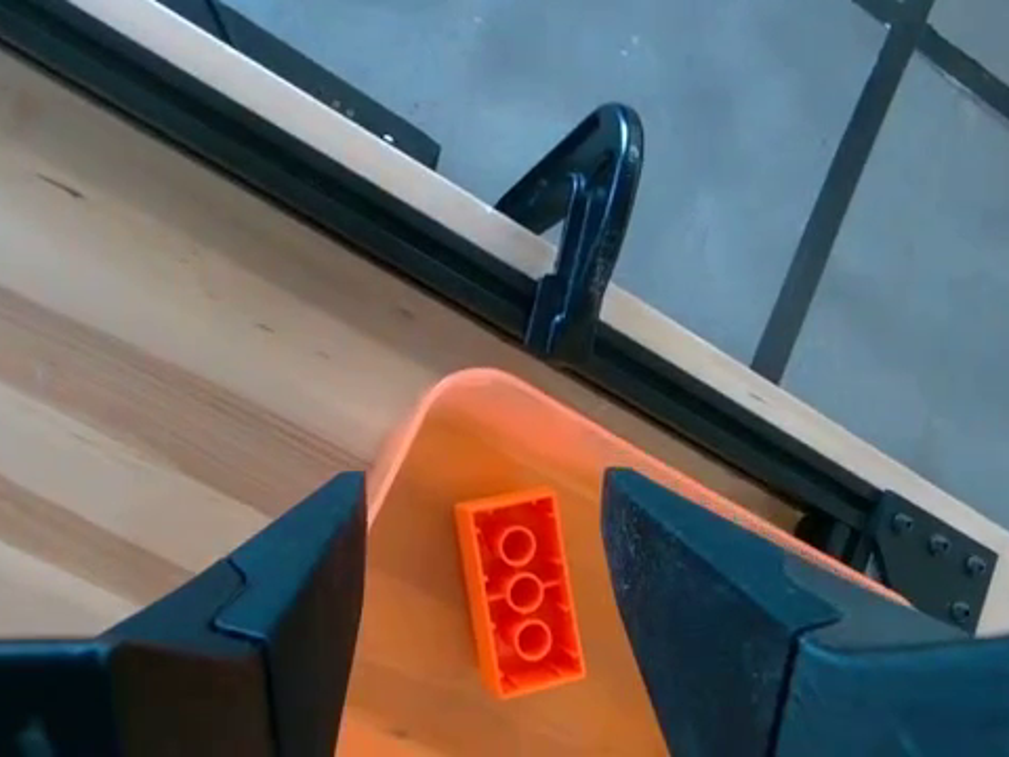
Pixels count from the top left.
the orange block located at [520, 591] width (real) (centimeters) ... 3.5
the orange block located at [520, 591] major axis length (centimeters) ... 6.6
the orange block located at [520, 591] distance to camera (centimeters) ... 23.9
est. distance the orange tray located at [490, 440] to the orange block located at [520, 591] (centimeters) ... 5.5
